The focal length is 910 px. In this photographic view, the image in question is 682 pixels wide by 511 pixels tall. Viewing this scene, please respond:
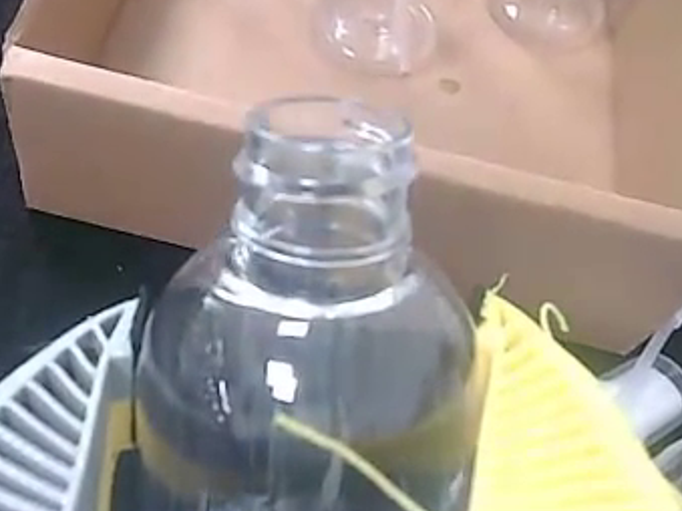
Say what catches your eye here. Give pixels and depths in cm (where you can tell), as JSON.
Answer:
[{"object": "uncapped clear bottle", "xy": [310, 385]}, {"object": "box", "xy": [131, 153], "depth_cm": 19.8}]

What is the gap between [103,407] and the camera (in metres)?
0.107

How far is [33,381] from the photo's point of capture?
0.349 feet

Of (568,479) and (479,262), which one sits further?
(479,262)

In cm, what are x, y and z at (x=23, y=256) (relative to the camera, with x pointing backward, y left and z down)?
(-22.6, 8.0, 0.0)

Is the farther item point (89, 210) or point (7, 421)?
point (89, 210)

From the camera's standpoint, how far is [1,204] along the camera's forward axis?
0.764ft

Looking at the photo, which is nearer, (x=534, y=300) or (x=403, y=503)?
(x=403, y=503)

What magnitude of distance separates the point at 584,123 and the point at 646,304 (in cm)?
8.1

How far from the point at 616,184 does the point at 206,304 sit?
0.178 meters

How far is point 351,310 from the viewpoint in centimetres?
10.7

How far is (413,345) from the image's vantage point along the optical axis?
0.109 meters

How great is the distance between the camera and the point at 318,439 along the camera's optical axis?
104mm

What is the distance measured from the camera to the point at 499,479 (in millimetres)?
99

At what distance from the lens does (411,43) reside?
0.915 feet

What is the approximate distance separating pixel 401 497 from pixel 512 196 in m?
0.093

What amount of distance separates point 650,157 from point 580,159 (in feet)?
0.092

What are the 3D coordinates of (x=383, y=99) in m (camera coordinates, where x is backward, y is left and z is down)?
(-0.268, -0.013, -0.046)
